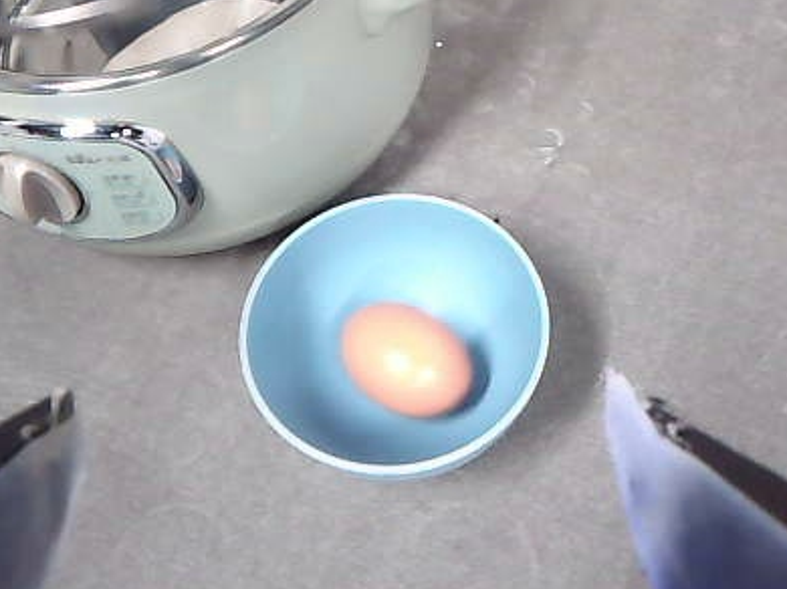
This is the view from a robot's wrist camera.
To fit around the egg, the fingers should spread 5.7 centimetres.
